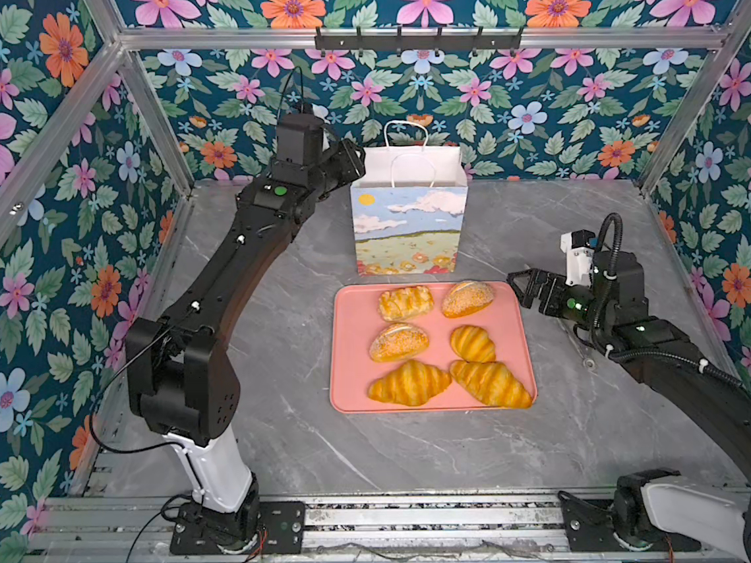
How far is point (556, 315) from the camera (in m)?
0.77
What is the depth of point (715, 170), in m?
1.01
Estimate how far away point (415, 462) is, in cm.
82.7
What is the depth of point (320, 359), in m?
0.94
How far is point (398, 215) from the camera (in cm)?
90.9
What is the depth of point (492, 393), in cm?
84.7
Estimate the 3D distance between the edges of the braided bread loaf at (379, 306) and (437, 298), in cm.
12.0
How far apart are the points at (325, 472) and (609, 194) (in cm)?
91.4
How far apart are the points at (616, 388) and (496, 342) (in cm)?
23.0
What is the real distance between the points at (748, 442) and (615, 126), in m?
0.83
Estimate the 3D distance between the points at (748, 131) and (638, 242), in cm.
31.2
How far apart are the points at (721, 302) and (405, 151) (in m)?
0.73
